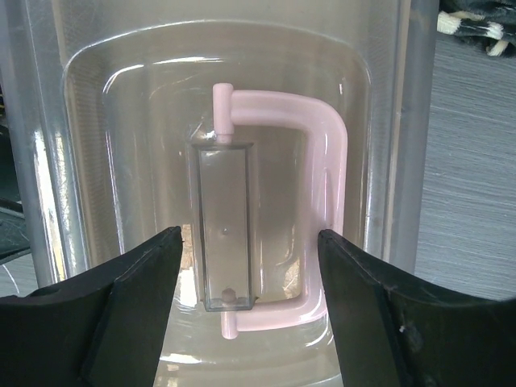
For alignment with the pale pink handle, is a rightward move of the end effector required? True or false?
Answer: True.
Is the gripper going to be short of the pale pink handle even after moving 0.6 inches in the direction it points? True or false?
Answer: True.
